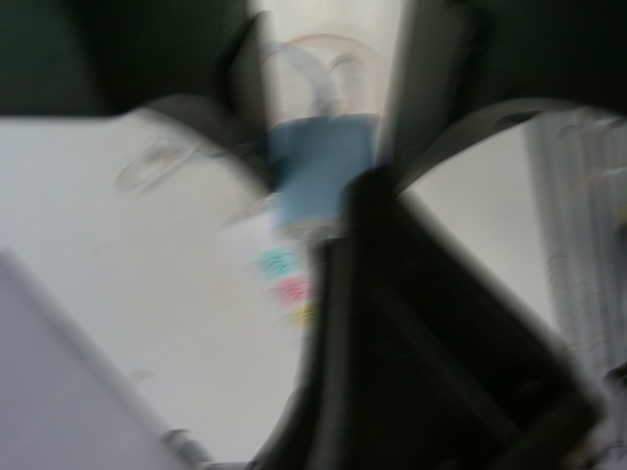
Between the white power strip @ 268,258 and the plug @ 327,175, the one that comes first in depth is the plug.
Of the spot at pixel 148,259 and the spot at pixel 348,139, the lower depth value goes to the spot at pixel 348,139.
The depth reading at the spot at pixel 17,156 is 46.8 cm.
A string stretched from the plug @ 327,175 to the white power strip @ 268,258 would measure 30.7 cm.
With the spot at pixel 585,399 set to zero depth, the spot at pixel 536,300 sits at 34.5 cm.
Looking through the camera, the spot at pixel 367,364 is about 9.7 cm away.
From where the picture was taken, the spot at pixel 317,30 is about 33.6 cm away.
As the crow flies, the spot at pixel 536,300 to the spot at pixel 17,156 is 64.4 cm.
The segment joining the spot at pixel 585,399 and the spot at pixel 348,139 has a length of 10.5 cm.
